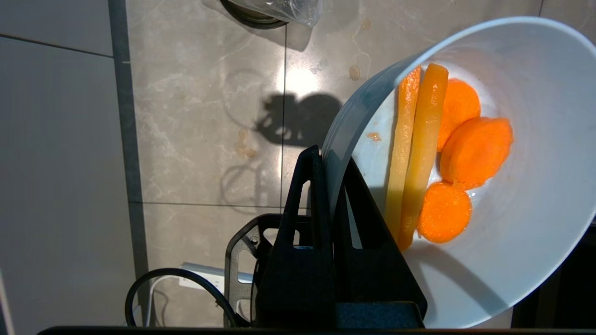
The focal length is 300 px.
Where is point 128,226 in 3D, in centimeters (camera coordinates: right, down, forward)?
(-39.8, 12.7, 70.3)

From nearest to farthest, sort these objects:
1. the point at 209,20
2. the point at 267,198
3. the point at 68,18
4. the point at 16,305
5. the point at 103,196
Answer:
1. the point at 16,305
2. the point at 68,18
3. the point at 103,196
4. the point at 209,20
5. the point at 267,198

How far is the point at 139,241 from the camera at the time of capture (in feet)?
2.73

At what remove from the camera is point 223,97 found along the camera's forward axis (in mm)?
740

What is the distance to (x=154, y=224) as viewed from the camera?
82.1 cm

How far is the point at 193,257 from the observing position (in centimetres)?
85.1

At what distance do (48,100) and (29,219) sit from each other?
178mm

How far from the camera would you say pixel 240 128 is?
761 mm

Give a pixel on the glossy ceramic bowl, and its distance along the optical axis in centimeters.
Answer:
(512, 186), 17.6 centimeters

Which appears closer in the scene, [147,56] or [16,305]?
[16,305]

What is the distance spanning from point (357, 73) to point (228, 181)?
425 millimetres

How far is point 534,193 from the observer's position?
166 millimetres

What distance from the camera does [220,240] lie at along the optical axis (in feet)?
2.75

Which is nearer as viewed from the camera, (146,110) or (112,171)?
(112,171)

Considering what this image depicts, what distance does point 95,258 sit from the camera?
0.59 metres

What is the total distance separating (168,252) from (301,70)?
60.9cm

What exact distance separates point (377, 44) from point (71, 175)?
0.69m

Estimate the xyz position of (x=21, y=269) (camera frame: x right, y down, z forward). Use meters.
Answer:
(-0.390, 0.136, 0.423)
